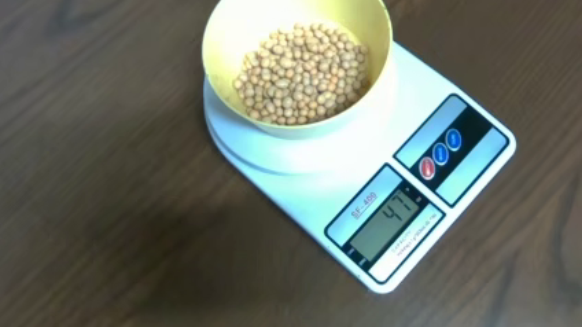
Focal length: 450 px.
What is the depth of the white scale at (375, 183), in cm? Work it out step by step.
True size ≈ 15.1 cm
Edges: (280, 206), (414, 56)
Size in pixels = √((414 − 280)² + (206 − 56)²) = 201 px
Depth = focal length × true size / size in pixels = 450 × 15.1 / 201 = 33.8 cm
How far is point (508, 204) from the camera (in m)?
0.322
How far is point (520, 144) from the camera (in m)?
0.333
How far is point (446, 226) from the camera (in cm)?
30.8
